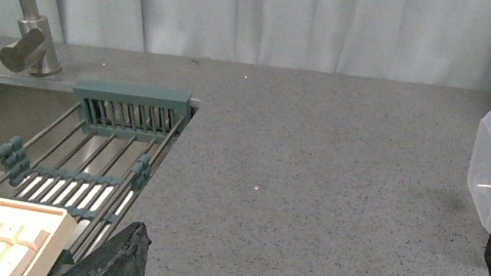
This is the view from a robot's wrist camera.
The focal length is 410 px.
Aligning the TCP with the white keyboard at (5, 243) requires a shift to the left.
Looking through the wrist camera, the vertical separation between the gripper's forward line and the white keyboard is 5.8 inches down.
